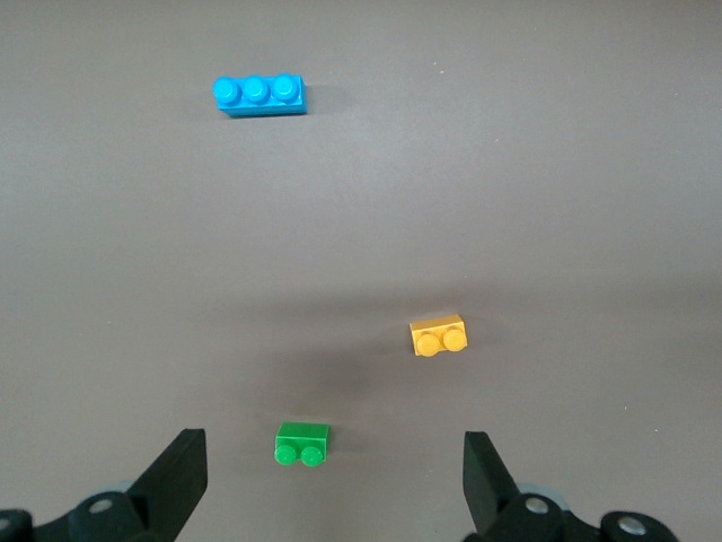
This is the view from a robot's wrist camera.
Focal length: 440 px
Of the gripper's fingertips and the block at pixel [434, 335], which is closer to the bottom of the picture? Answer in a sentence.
The gripper's fingertips are nearer the bottom of the picture than the block at pixel [434, 335].
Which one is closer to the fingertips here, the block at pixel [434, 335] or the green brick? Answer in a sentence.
Pretty sure it's the block.
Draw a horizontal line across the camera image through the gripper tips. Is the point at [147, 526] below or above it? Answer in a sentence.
In the camera image, the point at [147, 526] is below the gripper tips.
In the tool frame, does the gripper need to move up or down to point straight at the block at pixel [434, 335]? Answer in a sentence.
Move down.
